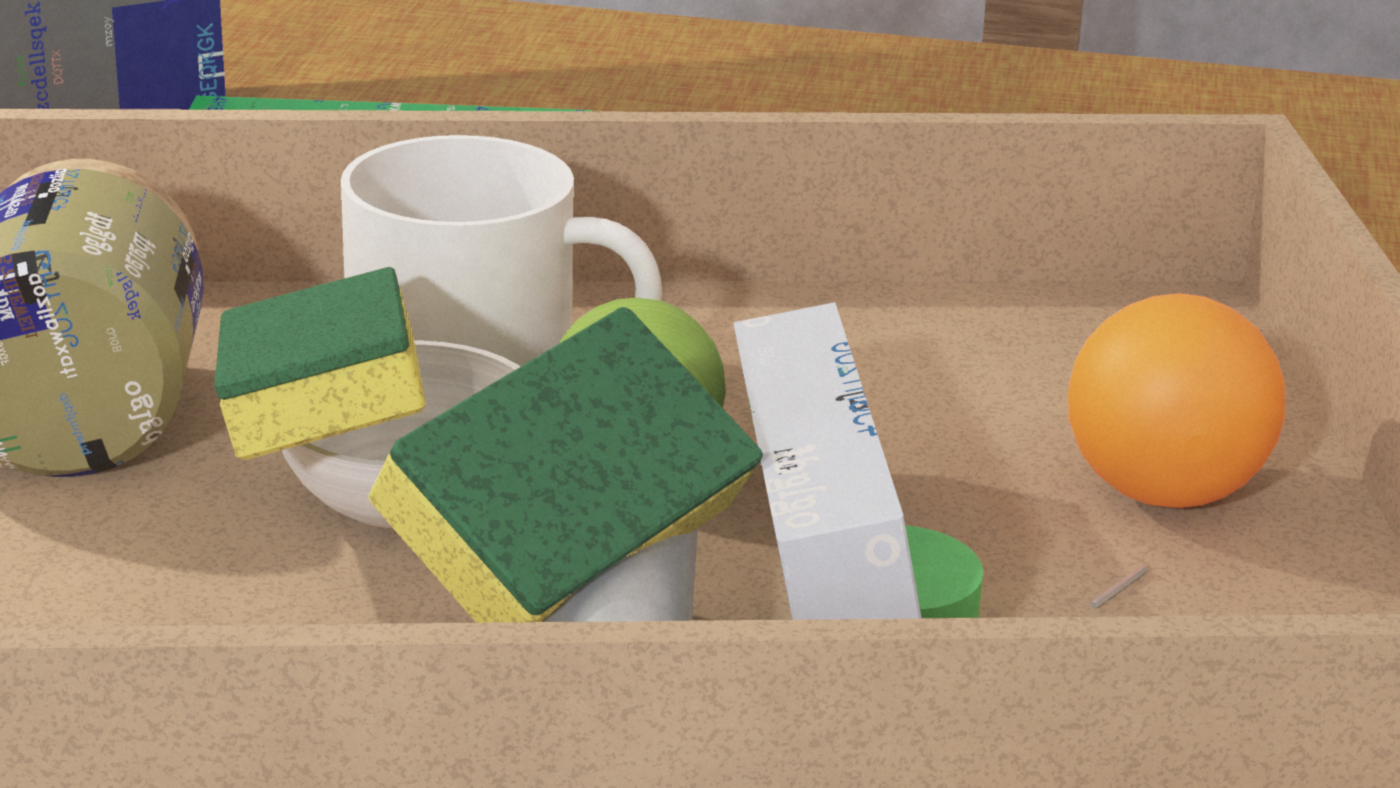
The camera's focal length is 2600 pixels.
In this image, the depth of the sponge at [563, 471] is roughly 77.9cm.
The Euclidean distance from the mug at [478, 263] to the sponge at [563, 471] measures 18.7cm.
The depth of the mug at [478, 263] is 94.8cm.
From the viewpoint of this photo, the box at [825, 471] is 79.7cm away.
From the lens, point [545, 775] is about 73.5cm away.
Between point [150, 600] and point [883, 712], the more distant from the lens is point [150, 600].
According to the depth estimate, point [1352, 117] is 130.0cm from the camera.
